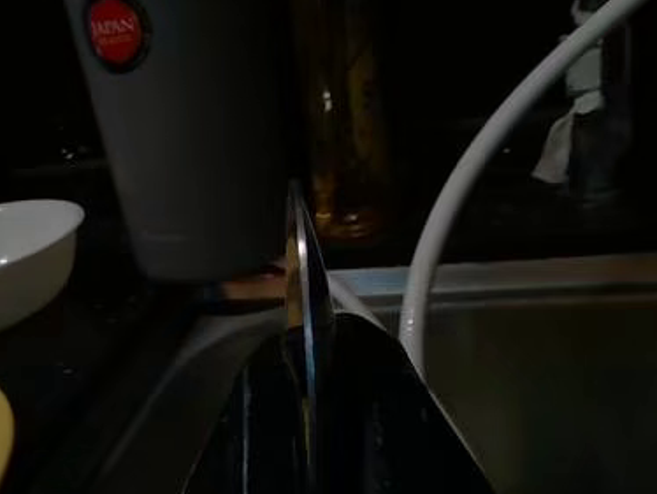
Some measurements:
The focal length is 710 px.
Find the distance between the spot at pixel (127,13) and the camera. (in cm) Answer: Around 37.7 cm.
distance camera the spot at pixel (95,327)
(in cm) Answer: The spot at pixel (95,327) sits about 39.5 cm away.
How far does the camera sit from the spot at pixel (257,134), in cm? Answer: The camera is 42.7 cm from the spot at pixel (257,134).
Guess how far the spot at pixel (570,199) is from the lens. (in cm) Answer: It's 45.8 cm away.
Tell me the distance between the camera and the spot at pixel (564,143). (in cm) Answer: The depth is 43.7 cm.
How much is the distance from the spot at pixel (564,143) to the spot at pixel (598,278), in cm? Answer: ~8.3 cm
